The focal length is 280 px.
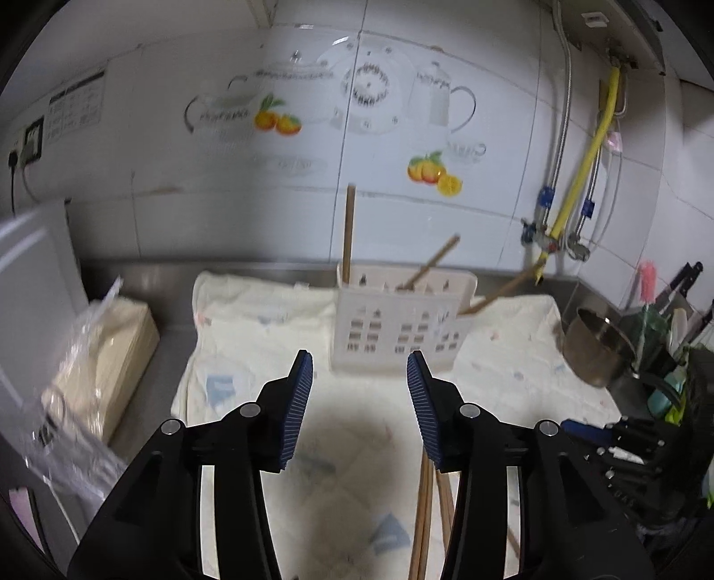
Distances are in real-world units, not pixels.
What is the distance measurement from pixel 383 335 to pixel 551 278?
1.522ft

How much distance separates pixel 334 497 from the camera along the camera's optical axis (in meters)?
0.22

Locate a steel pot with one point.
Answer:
(594, 348)

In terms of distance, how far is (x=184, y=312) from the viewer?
1.266 ft

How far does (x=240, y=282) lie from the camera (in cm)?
36.4

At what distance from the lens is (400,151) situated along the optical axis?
36.1 cm

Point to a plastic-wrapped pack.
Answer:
(103, 357)

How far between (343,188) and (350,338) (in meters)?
0.21

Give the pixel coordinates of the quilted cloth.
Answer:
[268, 321]

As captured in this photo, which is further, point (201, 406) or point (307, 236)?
point (307, 236)

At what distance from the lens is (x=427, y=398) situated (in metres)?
0.08

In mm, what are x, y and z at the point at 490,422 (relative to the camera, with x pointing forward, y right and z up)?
(67, 38, -39)

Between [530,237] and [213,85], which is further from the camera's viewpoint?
[530,237]

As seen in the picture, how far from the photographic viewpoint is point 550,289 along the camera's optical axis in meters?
0.54

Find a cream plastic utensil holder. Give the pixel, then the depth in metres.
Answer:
(397, 330), 0.335 metres

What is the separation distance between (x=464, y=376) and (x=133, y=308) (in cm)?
53.0

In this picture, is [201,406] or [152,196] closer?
[201,406]

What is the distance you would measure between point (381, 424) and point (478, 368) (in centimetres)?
20.3

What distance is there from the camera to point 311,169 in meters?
0.35

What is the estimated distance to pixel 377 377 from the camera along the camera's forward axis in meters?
0.38

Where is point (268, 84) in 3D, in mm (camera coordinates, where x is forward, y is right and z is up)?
(277, -121, 270)
